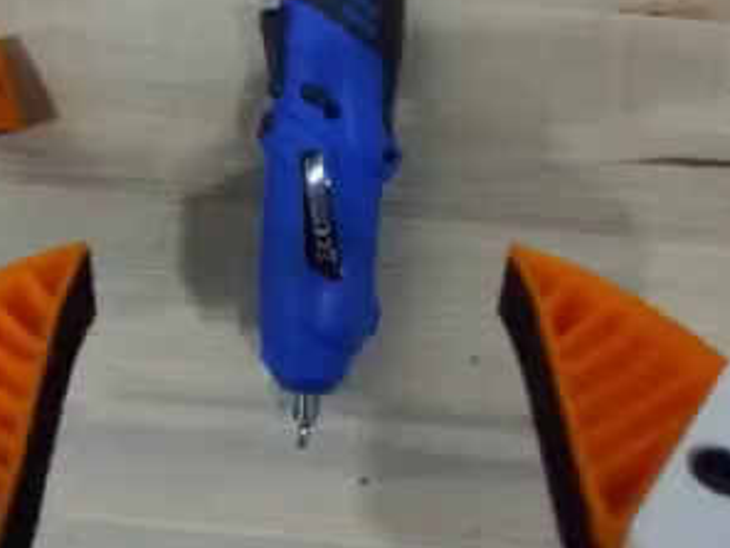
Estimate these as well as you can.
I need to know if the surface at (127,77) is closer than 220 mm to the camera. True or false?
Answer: False
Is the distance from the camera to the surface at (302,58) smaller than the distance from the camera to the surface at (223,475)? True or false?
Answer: True
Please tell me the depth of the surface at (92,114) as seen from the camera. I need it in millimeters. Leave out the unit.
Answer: 369
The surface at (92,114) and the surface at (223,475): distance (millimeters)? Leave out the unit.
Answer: 168
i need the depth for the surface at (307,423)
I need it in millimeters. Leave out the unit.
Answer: 385
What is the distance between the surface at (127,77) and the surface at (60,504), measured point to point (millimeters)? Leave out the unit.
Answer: 191
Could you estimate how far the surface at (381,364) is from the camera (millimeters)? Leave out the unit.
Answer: 399
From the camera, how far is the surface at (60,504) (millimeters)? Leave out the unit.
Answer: 397
